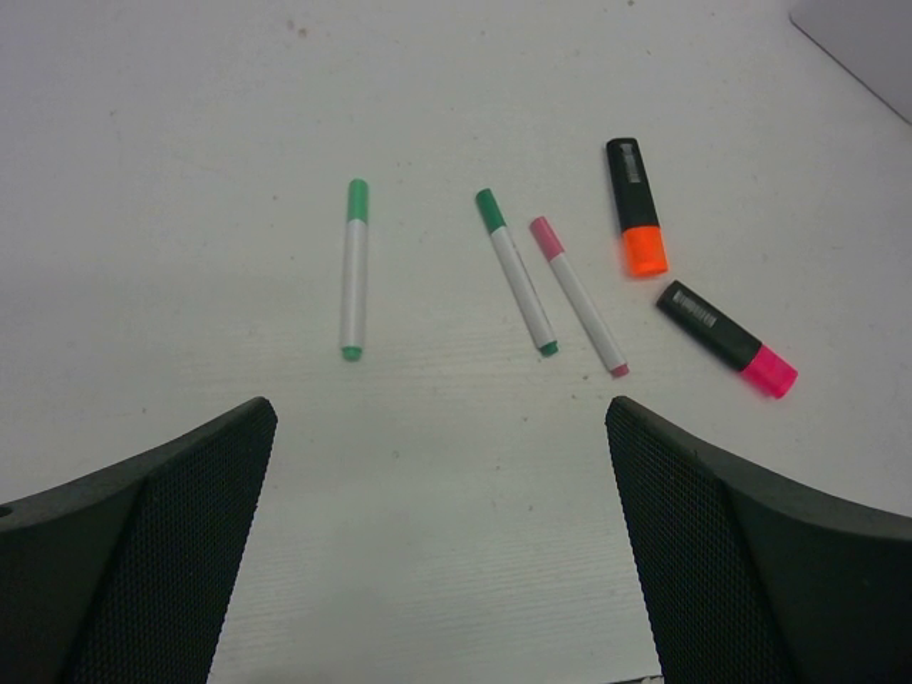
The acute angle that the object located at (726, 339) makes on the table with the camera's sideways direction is 39 deg.
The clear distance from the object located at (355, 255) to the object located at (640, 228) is 17.1 cm.
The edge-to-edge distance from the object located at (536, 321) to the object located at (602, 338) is 1.7 cm.
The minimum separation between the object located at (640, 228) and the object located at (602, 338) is 3.6 cm.
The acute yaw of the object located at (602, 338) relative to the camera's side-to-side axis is 63 deg.
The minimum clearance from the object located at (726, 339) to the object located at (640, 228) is 1.0 cm.
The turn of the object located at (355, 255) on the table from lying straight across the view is 89 deg.
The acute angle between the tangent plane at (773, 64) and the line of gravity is 90 deg.
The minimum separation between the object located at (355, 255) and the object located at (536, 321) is 7.4 cm.
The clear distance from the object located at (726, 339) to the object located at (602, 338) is 4.0 cm.
